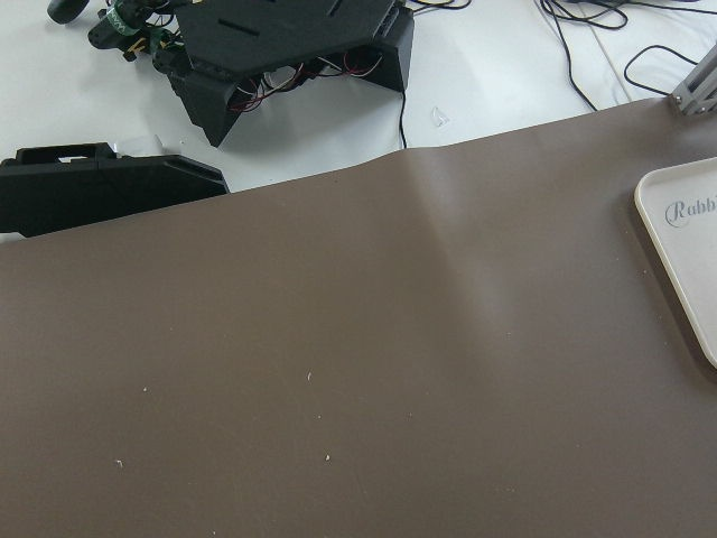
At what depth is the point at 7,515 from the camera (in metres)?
0.430

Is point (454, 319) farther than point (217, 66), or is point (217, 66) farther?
point (217, 66)

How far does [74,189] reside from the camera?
1.700ft

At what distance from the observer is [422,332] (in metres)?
0.492

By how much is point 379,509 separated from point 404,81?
0.513m

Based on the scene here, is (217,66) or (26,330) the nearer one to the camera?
(26,330)

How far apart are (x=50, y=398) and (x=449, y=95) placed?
0.590 meters

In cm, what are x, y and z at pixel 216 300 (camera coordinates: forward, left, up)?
(49.8, 13.6, -2.8)

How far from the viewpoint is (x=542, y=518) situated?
43.8 centimetres

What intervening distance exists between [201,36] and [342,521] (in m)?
0.513

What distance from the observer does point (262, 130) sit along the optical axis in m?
0.687

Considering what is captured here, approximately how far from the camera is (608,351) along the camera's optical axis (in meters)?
0.489

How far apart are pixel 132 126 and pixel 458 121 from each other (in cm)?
43.2

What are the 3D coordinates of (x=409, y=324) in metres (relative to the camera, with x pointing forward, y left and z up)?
(0.494, -0.048, -0.050)

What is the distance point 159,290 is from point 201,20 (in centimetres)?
31.0

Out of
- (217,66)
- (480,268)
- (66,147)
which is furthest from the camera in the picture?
(66,147)

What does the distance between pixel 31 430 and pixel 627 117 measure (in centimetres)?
67.6

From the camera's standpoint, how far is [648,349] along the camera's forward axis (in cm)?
49.0

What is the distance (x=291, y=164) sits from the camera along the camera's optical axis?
0.670 m

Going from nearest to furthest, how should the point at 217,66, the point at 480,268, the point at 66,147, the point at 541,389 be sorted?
the point at 541,389 → the point at 480,268 → the point at 217,66 → the point at 66,147

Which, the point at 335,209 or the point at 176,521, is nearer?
the point at 176,521

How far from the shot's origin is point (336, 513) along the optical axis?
1.430ft

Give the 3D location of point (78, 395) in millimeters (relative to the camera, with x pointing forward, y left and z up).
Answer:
(465, 251, -110)
